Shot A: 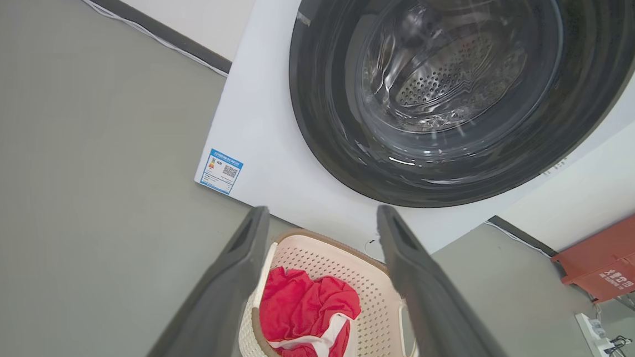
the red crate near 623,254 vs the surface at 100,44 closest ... The surface at 100,44.
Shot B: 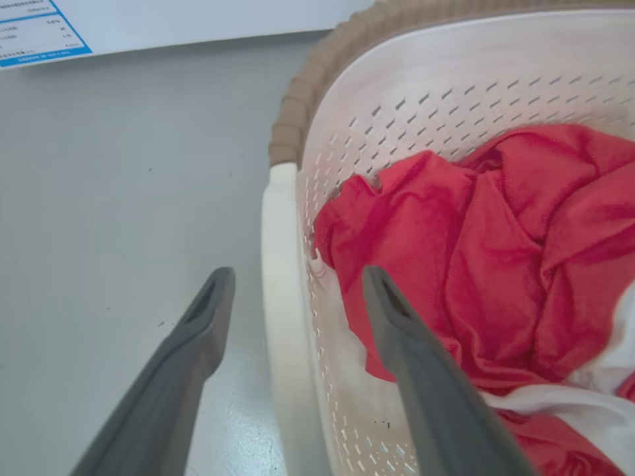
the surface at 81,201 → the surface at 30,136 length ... 7.1 centimeters.
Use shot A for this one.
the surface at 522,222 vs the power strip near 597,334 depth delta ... 29.7 centimeters.
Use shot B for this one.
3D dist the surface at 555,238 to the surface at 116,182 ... 29.3 centimeters.
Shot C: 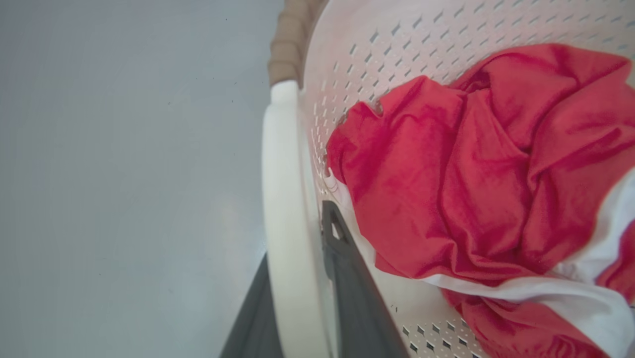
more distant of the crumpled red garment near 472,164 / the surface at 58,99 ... The surface at 58,99.
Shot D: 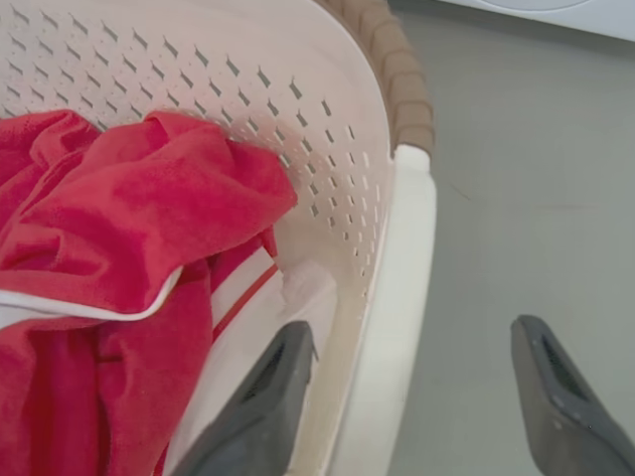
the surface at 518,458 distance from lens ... 21.6 centimeters.
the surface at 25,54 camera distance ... 20.1 centimeters.
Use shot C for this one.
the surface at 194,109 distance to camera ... 40.3 centimeters.
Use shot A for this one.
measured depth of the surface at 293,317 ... 50.7 centimeters.
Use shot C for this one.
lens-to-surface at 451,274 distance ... 15.9 centimeters.
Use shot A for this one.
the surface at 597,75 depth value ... 35.2 centimeters.
